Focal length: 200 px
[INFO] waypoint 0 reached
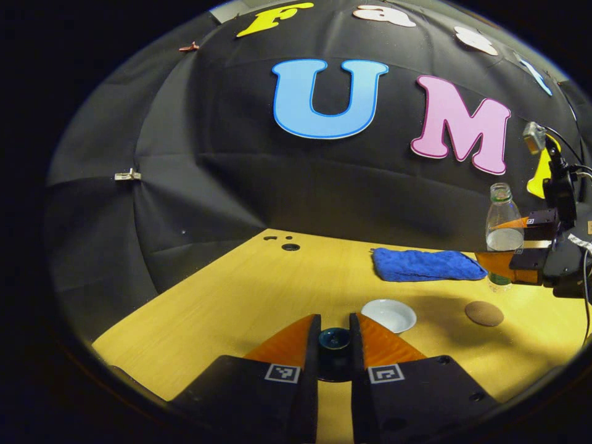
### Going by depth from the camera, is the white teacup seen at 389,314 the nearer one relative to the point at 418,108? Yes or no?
Yes.

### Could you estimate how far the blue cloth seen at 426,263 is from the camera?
Roughly 17.5 inches.

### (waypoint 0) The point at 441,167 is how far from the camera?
Roughly 17.8 inches.

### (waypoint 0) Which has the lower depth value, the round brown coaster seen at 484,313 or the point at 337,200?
The round brown coaster seen at 484,313.

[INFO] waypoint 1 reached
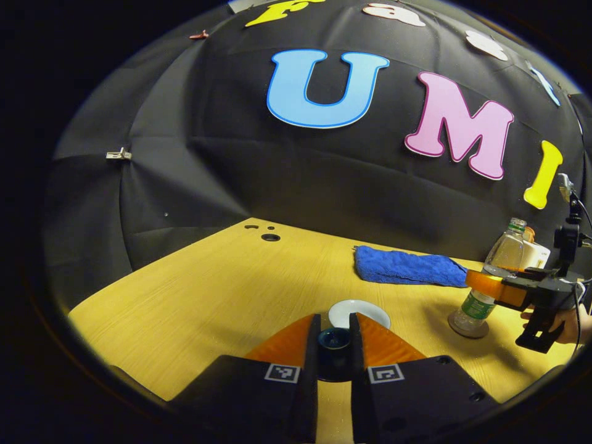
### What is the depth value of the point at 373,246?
Roughly 23.8 inches.

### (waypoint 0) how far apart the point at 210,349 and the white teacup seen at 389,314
Roughly 10.6 inches.

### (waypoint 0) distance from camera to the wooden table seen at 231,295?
Roughly 13.5 inches.

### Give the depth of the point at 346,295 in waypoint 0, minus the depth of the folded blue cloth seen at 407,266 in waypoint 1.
-2.6 inches.

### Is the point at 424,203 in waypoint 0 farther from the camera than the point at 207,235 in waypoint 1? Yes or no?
No.

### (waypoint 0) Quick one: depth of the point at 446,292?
Roughly 12.9 inches.

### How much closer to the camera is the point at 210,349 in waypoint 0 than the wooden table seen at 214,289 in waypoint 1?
4.1 inches.

